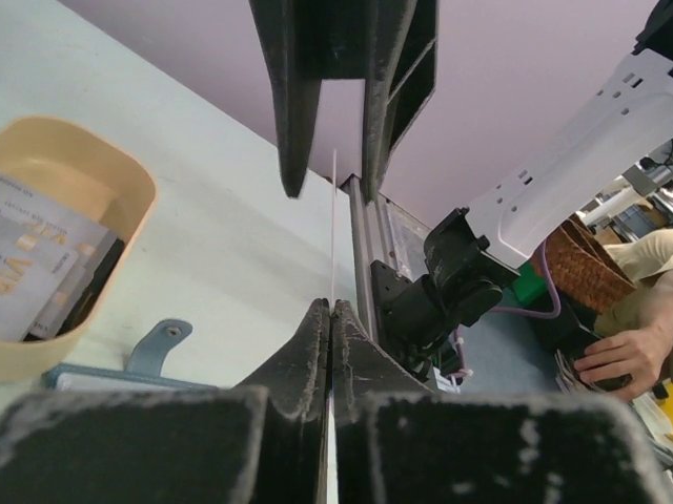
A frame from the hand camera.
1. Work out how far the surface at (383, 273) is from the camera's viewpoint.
55.7 centimetres
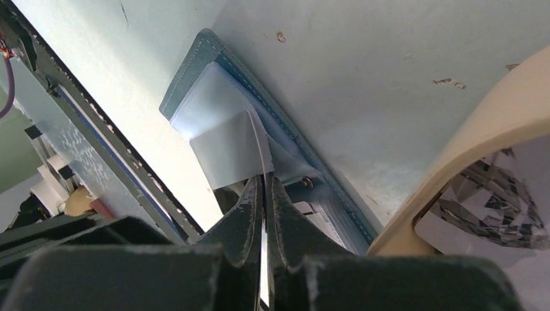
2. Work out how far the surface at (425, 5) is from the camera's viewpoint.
8.2 centimetres
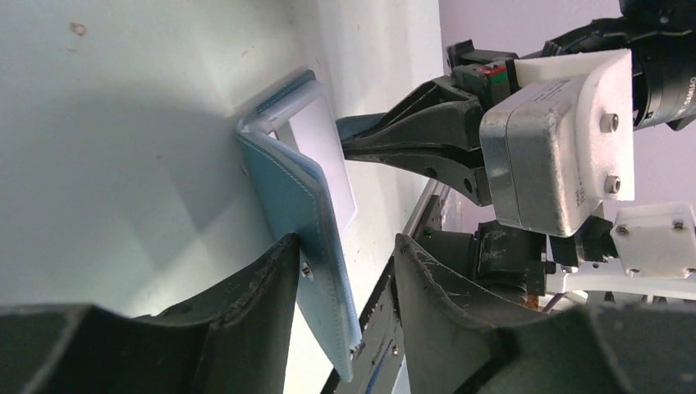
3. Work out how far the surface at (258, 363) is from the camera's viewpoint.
7.9 centimetres
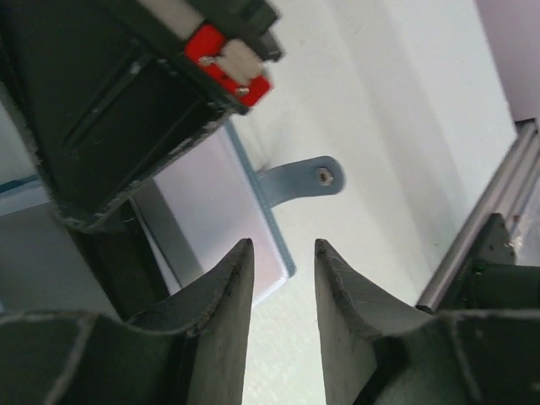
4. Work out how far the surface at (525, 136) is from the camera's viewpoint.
47.6 centimetres
